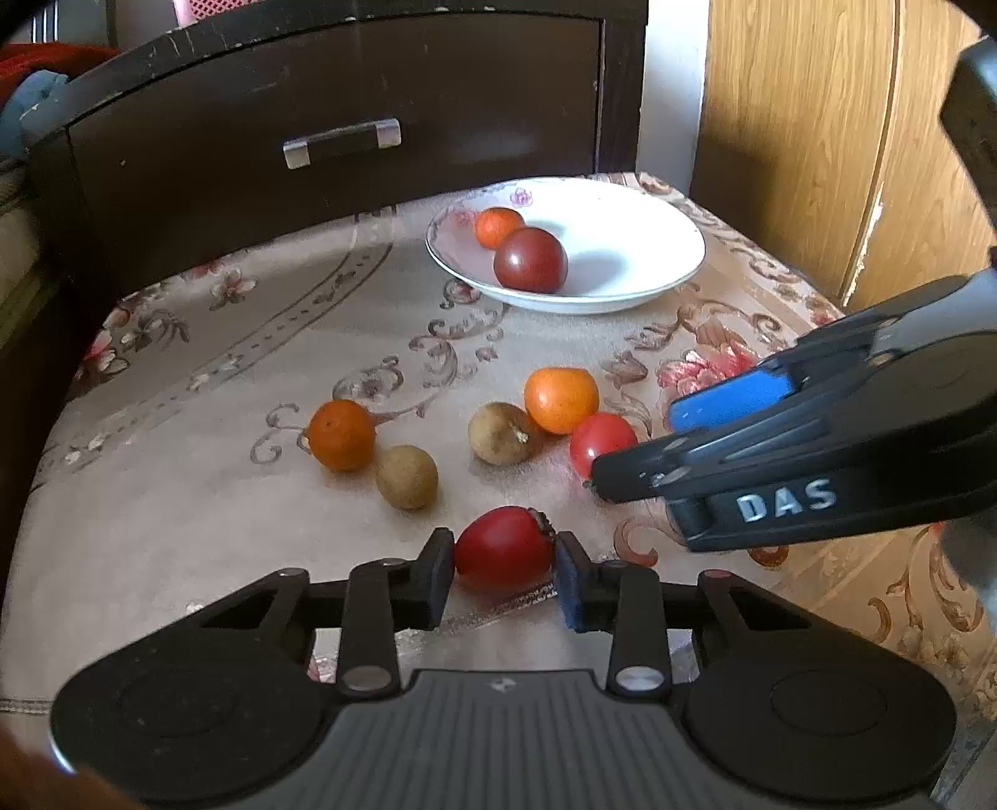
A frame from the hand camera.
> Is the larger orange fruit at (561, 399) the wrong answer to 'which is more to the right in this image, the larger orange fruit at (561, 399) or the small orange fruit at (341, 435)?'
No.
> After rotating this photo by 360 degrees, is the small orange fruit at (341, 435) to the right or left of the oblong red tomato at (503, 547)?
Left.
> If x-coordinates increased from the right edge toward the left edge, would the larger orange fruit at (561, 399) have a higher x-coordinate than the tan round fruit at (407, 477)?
No.
